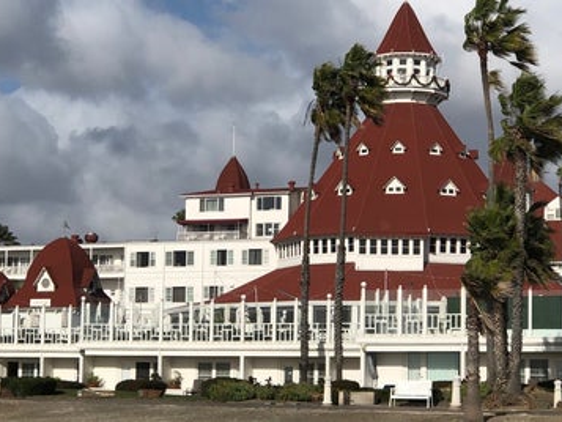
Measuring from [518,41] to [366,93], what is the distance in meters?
8.75

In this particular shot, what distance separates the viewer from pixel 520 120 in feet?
156

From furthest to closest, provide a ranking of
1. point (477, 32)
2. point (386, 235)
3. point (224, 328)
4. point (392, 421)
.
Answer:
point (386, 235), point (224, 328), point (477, 32), point (392, 421)

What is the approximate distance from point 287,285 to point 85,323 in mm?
13756

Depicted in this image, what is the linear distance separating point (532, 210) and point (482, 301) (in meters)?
7.19

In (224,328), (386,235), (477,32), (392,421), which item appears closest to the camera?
(392,421)

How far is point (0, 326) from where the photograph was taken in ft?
222

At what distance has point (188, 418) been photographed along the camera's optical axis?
143ft

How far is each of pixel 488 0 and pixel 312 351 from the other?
16391 mm

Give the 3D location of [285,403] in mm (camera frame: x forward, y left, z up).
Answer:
(47987, -150, -6196)

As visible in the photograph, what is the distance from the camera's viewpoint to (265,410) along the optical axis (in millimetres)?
44301

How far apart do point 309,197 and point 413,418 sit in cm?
1945

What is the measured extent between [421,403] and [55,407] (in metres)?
11.8

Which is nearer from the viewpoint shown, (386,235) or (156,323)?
(156,323)

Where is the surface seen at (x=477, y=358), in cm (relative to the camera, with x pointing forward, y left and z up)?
(4372, -572, -429)

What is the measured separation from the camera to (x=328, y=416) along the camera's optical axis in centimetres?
4209

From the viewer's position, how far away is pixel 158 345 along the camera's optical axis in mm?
61996

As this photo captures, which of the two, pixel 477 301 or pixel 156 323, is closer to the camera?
pixel 477 301

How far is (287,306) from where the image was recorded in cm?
6901

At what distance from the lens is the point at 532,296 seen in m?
56.0

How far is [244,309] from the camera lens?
64.0 m

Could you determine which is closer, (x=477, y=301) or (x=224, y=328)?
(x=477, y=301)

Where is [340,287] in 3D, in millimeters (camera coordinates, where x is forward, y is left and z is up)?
(55111, -2201, -2813)
